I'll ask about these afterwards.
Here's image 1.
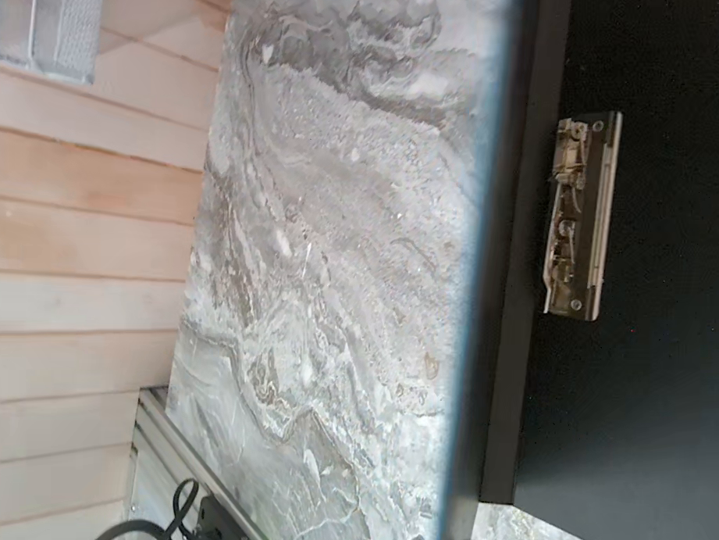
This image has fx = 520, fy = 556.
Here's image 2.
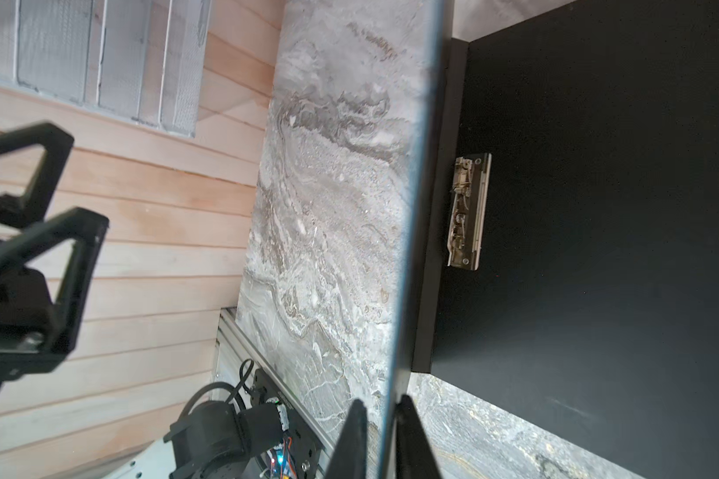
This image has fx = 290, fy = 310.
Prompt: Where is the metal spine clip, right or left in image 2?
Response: Right

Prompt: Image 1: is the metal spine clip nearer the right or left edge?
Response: Right

